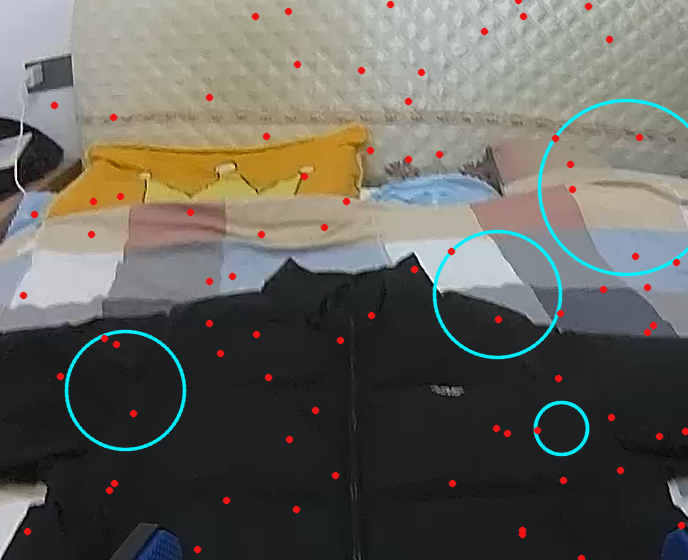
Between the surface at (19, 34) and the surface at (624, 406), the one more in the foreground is the surface at (624, 406).
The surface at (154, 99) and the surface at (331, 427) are 1.008 m apart.
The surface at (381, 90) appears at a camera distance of 1.231 m.
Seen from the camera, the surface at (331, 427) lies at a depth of 0.542 m.
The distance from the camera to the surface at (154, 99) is 1.260 m.
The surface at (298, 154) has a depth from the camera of 1.152 m.
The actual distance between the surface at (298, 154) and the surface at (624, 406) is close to 0.817 m.
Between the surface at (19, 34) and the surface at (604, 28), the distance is 1.457 m.
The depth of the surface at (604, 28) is 1.118 m.
